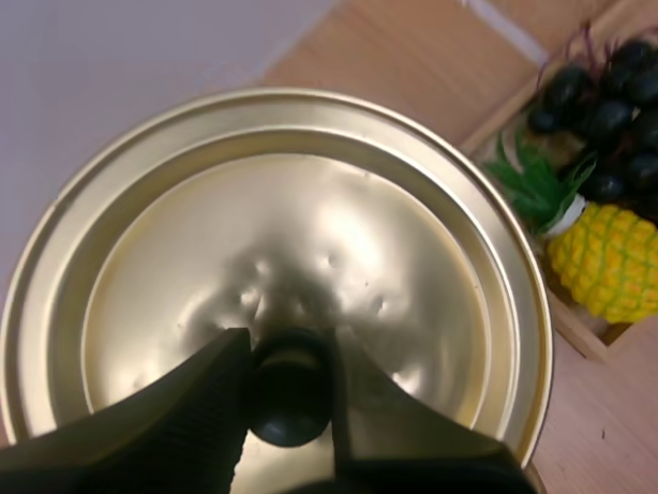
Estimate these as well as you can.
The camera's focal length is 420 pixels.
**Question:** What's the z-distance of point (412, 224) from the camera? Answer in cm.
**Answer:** 14.9 centimeters.

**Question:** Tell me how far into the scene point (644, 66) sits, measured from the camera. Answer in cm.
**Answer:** 22.1 centimeters.

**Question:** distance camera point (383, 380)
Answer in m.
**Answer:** 0.086 meters.

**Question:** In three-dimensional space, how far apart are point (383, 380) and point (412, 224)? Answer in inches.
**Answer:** 3.0 inches.

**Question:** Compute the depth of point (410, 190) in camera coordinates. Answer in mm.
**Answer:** 148 millimeters.

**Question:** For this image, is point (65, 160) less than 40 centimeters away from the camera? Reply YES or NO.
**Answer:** YES.

